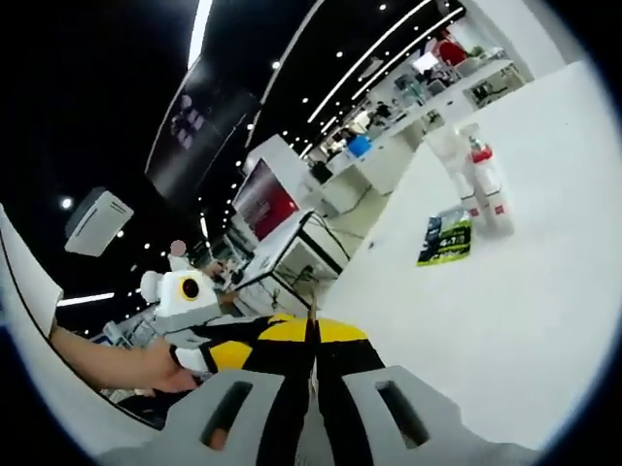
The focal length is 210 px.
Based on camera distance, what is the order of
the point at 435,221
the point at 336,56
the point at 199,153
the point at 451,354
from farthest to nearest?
the point at 336,56 > the point at 199,153 > the point at 435,221 > the point at 451,354

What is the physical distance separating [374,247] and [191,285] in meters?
0.474

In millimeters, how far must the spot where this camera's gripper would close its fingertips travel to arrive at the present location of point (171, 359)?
176

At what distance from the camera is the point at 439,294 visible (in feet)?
0.868

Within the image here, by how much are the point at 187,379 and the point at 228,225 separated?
4.897 m

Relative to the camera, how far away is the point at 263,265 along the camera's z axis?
569 millimetres

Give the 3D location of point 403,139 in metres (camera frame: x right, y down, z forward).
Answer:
(1.279, -1.268, 2.499)

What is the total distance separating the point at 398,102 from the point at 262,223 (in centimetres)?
502.1

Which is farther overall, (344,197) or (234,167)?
(234,167)

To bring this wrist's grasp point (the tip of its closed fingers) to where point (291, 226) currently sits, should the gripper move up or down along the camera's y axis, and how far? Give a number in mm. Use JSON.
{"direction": "up", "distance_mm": 63}

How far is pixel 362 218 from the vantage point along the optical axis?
3.075 metres

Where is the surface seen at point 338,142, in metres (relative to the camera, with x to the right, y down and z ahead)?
(0.610, -2.061, 4.539)

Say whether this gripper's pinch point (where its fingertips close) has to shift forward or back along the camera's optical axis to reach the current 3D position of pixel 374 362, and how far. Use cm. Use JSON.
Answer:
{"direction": "back", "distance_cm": 5.5}

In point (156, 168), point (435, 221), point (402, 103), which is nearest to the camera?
point (435, 221)

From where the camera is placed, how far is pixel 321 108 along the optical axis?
4.552 meters

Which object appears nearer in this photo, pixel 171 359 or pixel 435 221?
pixel 171 359

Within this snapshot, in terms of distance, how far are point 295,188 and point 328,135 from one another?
1603 mm

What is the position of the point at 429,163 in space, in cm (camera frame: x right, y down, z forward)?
(46.9, -26.6, 70.6)

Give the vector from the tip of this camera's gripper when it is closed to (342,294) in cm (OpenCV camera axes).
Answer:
(6.2, 10.6, 36.0)

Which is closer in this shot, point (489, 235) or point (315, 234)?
point (489, 235)

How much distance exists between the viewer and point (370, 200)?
3445mm

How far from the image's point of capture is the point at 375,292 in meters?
0.397

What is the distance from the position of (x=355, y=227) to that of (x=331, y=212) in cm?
155.1

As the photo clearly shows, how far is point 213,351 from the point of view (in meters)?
0.115

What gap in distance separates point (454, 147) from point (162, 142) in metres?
0.944

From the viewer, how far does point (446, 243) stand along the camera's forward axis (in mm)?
332

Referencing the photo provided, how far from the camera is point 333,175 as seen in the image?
3.535 meters
